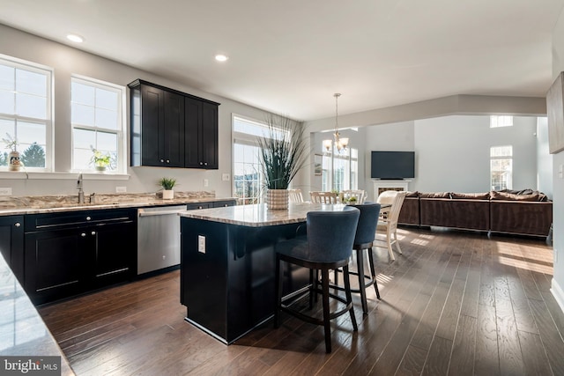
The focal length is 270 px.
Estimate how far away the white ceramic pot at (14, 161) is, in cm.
275.4
